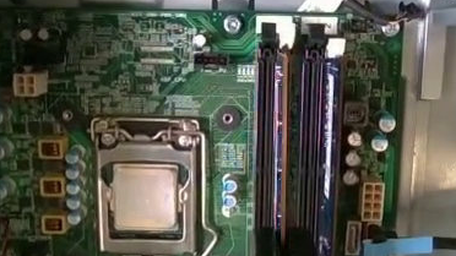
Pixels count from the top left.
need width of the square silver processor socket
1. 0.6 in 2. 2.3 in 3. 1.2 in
3.

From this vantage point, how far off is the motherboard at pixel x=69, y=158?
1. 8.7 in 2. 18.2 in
1.

